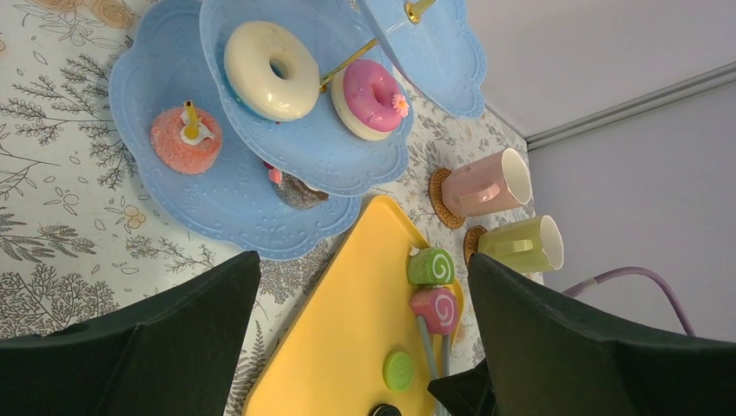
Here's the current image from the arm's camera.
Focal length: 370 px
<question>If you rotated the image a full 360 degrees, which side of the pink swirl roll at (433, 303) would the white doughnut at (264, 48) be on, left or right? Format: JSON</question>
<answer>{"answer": "left"}</answer>
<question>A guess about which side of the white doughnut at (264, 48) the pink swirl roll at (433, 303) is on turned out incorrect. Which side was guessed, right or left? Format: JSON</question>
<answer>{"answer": "left"}</answer>
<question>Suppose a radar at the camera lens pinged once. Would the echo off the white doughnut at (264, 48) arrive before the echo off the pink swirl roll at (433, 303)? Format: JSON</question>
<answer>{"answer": "yes"}</answer>
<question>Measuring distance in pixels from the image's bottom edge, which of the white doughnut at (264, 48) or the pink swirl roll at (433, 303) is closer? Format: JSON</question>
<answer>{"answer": "the pink swirl roll"}</answer>
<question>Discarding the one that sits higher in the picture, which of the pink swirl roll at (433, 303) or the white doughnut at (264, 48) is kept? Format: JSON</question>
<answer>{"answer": "the pink swirl roll"}</answer>
